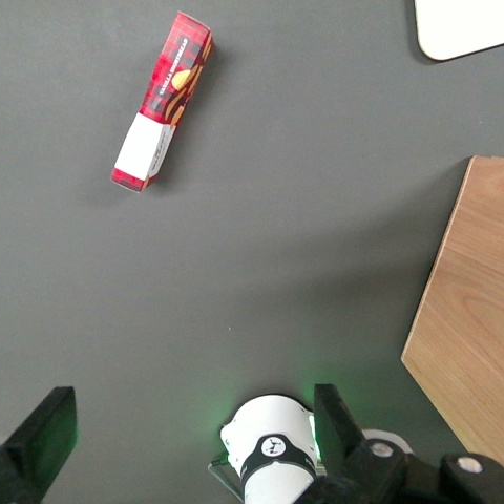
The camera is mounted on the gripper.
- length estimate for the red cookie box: 208 mm
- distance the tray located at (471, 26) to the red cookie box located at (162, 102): 424 mm
